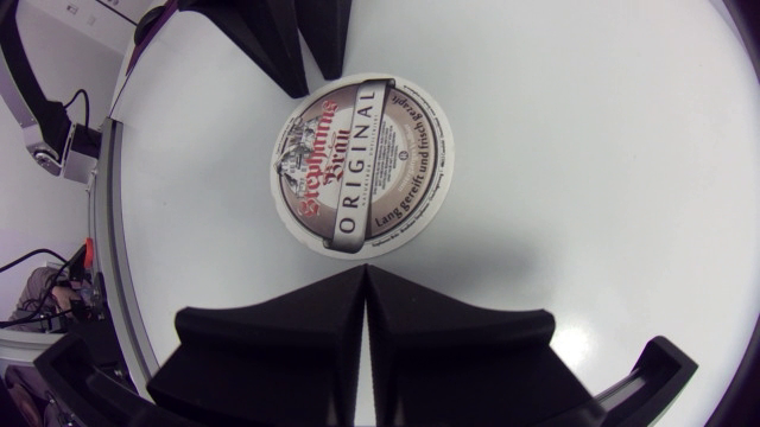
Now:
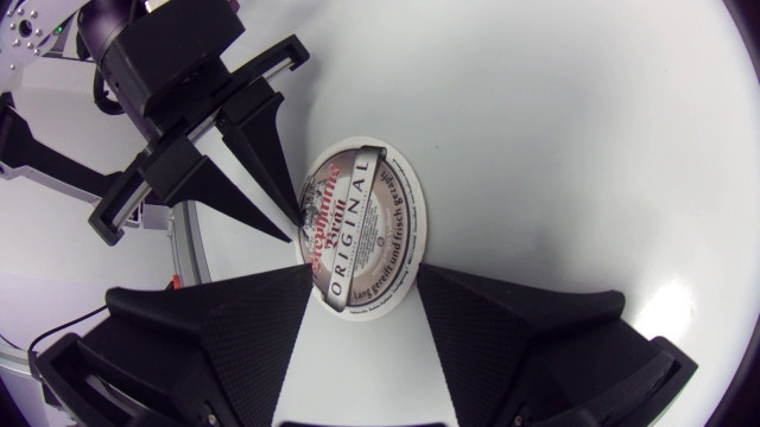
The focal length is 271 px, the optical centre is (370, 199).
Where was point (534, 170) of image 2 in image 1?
[511, 208]
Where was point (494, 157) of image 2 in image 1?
[478, 189]
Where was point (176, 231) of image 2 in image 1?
[97, 189]
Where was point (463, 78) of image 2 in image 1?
[463, 111]
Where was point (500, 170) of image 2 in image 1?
[481, 201]
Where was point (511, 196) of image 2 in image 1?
[487, 226]
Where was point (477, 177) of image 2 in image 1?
[459, 203]
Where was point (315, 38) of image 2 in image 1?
hidden
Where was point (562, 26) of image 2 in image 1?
[560, 94]
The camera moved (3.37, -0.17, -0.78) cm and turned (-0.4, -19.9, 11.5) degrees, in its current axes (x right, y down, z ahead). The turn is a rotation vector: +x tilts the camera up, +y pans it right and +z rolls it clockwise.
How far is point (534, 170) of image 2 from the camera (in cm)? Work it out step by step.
In image 1: (511, 208)
Lens distortion: too large to triangulate
Depth by eye ≈ 9.1 cm
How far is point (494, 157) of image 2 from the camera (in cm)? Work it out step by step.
In image 1: (478, 189)
Lens distortion: too large to triangulate
Depth by eye ≈ 10.2 cm
